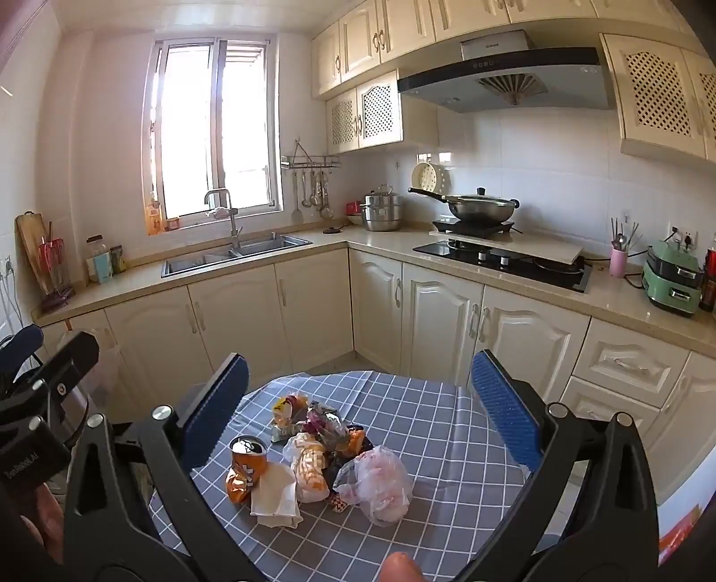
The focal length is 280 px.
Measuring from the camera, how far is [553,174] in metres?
1.036

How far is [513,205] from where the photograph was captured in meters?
1.071

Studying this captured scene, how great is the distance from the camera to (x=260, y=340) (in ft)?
4.336

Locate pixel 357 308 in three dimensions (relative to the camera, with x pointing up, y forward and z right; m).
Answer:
(-0.182, 1.608, -0.013)

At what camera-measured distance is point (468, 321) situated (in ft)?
3.308

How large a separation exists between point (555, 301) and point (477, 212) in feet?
1.804

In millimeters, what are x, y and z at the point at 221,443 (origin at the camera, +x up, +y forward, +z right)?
(-293, 375, -242)

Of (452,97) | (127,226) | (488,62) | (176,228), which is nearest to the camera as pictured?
(488,62)

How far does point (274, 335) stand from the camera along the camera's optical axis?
1368 millimetres

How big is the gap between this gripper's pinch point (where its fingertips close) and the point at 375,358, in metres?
1.542

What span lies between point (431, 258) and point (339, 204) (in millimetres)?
1169

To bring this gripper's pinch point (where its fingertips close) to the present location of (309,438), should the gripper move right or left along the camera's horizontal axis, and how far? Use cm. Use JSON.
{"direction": "left", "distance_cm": 7.9}

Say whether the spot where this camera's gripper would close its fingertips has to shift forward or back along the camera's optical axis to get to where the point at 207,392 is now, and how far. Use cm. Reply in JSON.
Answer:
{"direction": "back", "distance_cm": 5.2}

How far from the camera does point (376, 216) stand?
1.741 metres

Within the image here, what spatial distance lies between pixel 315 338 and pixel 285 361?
21.8cm

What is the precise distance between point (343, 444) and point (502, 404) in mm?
354

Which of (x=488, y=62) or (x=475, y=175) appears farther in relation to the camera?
(x=475, y=175)

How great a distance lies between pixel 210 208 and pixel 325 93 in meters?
1.117

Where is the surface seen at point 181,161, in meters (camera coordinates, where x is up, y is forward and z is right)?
(0.751, 1.416, -1.165)

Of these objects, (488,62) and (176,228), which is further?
(176,228)

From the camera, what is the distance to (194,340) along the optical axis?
1.103m

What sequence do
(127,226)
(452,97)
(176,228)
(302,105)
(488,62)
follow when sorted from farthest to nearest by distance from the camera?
(302,105) > (176,228) > (127,226) > (452,97) > (488,62)

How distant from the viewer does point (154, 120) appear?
3.884 ft

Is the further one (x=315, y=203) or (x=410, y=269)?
(x=315, y=203)

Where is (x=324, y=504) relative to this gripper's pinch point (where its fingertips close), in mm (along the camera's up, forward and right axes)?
(-278, 154, -50)

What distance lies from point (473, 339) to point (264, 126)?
1895 millimetres

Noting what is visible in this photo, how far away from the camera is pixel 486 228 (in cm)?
108.7
